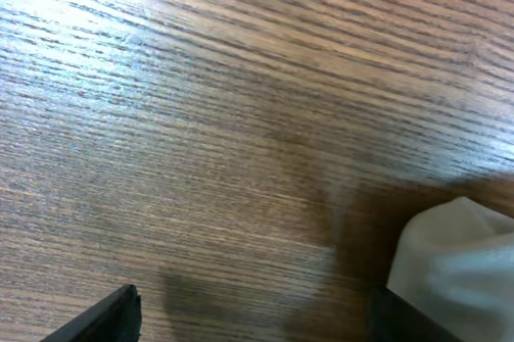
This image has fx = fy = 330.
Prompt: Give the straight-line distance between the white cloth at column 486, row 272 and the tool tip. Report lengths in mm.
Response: Roughly 83mm.

